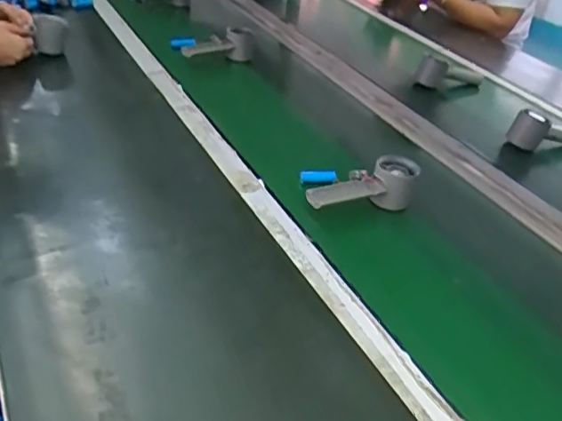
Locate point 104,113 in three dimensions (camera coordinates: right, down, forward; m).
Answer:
(-0.269, -0.148, 0.843)

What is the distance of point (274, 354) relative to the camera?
49.3cm

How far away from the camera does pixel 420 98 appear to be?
3.813ft

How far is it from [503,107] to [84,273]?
3.269 ft

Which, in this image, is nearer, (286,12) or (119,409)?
(119,409)

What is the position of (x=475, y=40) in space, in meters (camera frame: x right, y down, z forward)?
(0.545, -0.478, 1.554)

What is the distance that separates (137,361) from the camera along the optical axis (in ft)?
1.572

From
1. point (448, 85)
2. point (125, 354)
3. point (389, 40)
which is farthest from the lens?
point (389, 40)

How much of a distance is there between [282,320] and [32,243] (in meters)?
0.272

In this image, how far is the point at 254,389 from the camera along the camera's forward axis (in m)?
0.461

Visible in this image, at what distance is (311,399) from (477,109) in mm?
927

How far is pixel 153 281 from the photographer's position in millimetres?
564

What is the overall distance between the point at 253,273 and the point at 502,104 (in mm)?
871

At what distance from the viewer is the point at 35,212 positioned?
596 mm

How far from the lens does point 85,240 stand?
0.585 metres

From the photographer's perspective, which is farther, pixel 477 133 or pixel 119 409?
pixel 477 133

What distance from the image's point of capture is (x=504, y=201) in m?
0.766

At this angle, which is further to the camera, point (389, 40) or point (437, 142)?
point (389, 40)

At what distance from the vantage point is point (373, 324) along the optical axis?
55.6cm

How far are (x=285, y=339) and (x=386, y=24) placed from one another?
1.177m

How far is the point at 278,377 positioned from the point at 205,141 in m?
0.420

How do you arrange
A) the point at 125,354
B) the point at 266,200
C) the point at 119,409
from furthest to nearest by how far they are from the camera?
the point at 266,200
the point at 125,354
the point at 119,409

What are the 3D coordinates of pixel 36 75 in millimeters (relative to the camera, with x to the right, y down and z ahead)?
(-400, -222, 904)
